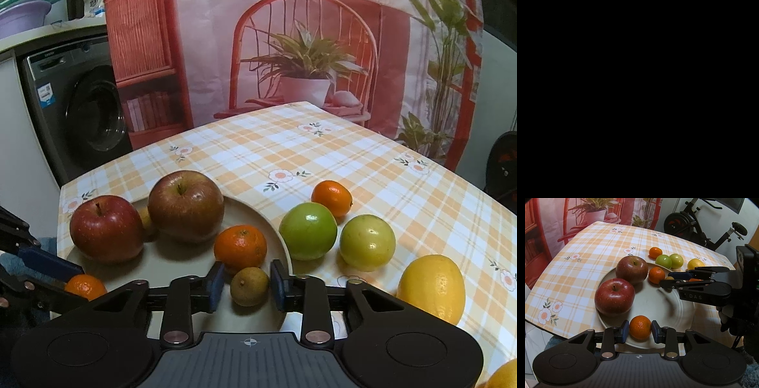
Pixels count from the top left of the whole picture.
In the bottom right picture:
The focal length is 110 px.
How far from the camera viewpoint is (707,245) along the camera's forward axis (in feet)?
3.232

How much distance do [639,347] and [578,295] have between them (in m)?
0.161

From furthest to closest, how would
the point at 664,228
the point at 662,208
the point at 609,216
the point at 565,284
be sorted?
the point at 664,228, the point at 662,208, the point at 609,216, the point at 565,284

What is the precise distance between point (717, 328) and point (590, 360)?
286mm

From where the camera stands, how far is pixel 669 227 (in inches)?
50.41

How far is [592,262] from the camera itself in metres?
0.269

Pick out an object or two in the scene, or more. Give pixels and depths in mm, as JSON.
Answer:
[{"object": "plate", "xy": [654, 303], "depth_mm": 223}, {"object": "small mandarin", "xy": [640, 327], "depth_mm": 144}]

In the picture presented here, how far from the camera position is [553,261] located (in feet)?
0.813

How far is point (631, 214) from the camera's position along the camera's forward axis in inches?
26.07

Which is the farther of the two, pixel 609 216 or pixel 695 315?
pixel 609 216

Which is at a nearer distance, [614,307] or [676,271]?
[614,307]

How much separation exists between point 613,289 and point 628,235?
0.345m

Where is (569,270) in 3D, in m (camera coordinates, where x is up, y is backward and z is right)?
(0.071, -0.240, -0.184)

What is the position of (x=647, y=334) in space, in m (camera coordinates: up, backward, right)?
(-0.052, -0.145, 0.012)

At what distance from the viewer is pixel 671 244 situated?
0.417 metres

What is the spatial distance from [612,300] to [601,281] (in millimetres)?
78

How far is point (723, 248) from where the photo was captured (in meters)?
1.048

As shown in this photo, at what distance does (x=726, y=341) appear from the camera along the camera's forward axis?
199mm
